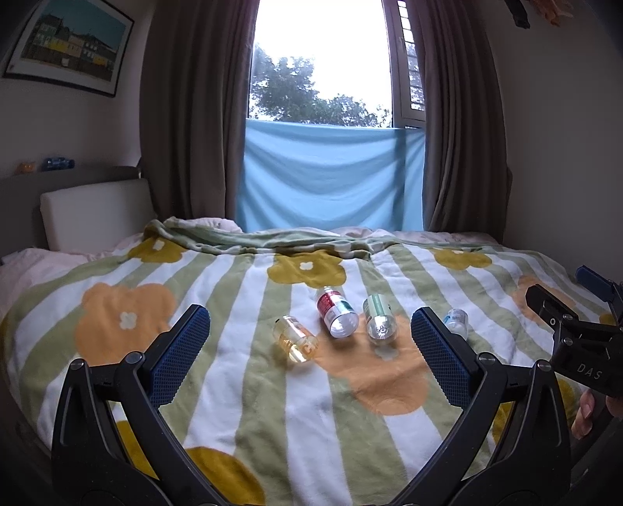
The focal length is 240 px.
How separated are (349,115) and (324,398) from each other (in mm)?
1342

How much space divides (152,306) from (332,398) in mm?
430

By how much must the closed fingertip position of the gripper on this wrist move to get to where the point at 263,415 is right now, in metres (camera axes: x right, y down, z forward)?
(-0.065, 0.205, 0.128)

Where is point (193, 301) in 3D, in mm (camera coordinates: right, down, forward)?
(-289, 153, 528)

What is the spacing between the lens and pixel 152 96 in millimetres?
892

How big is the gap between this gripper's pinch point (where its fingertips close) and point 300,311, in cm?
43.6

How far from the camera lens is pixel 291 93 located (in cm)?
117.7

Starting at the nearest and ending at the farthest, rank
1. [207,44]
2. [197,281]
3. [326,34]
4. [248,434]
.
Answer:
[248,434], [197,281], [207,44], [326,34]

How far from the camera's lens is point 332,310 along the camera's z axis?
1.517 feet

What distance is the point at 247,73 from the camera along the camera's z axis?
96.2 centimetres

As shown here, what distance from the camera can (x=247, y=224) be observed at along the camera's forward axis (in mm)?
1320

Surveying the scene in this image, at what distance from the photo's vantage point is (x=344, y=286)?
2.166 feet

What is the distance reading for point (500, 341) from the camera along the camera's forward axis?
1.188ft

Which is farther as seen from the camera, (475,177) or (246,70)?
(475,177)

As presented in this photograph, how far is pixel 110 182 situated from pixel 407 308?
3.861 ft

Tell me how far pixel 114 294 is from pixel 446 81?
1652 mm

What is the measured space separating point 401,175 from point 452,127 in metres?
0.425

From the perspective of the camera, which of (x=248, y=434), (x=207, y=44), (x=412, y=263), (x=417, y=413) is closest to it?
(x=248, y=434)

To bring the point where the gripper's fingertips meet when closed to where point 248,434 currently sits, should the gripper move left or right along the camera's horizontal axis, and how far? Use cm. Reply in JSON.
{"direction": "left", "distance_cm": 8.1}

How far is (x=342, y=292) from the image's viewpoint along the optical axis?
0.626 metres

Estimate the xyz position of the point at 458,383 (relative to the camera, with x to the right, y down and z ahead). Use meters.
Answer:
(0.052, 0.051, 0.062)

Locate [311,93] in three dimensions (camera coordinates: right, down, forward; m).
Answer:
(0.001, -0.818, 1.185)

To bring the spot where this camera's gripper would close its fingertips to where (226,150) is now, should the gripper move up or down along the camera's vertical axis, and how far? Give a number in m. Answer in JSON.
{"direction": "up", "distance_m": 0.459}

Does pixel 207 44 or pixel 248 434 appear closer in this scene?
pixel 248 434

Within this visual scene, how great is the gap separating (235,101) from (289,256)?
79.4 cm

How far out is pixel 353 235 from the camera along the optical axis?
105.2cm
